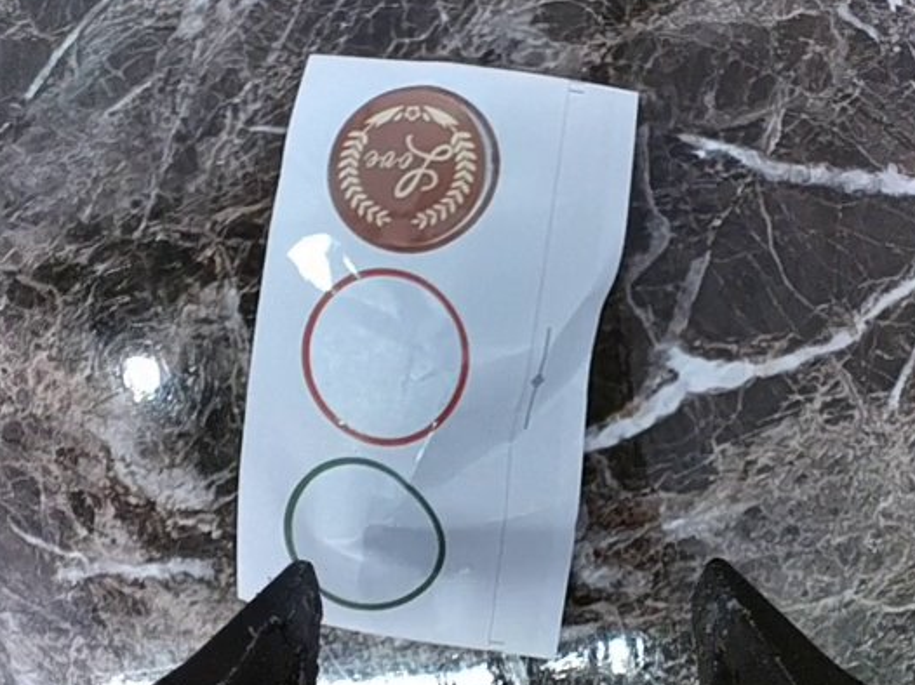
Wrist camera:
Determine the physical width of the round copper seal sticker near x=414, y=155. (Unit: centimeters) A grasp on the round copper seal sticker near x=414, y=155 requires a jaw opening of about 3.2 centimeters.
